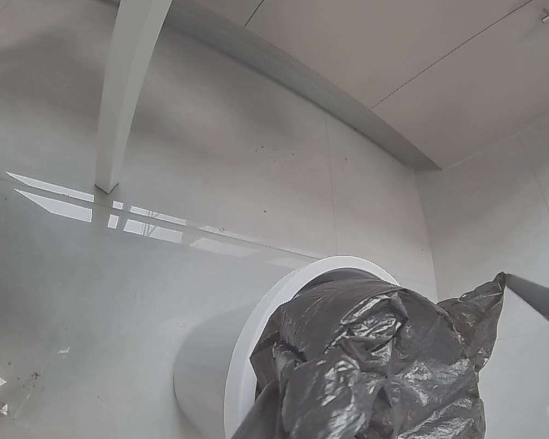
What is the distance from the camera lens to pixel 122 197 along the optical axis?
38.7 cm

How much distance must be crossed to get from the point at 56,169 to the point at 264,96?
47.8 centimetres

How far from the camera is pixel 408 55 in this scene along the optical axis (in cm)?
54.7

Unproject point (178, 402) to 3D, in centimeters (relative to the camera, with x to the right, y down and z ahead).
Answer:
(-13.0, 23.9, 31.9)

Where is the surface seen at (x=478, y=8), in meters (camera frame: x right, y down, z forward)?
(0.400, -0.434, 0.410)

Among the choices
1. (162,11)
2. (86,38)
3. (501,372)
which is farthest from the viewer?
(501,372)

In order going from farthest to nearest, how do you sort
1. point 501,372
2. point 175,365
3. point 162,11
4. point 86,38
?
point 501,372, point 86,38, point 175,365, point 162,11

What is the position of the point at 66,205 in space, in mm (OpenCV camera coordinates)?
(-284, -23, 336)

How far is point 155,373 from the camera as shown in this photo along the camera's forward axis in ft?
1.054

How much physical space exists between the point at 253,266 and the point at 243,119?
1.031 feet

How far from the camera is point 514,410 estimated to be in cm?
48.9

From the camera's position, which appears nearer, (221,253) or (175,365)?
(175,365)

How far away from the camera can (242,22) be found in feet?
1.676

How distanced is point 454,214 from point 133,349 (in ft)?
3.107

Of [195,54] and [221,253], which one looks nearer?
[221,253]

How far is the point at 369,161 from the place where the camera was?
831 mm

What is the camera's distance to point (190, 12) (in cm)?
53.2

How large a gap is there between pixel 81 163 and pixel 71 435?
36.0 cm

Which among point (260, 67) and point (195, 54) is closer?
point (195, 54)

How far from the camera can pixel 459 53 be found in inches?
20.20

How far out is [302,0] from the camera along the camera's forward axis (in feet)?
1.519

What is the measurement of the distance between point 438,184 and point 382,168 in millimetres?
237

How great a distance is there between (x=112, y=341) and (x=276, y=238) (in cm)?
32.2
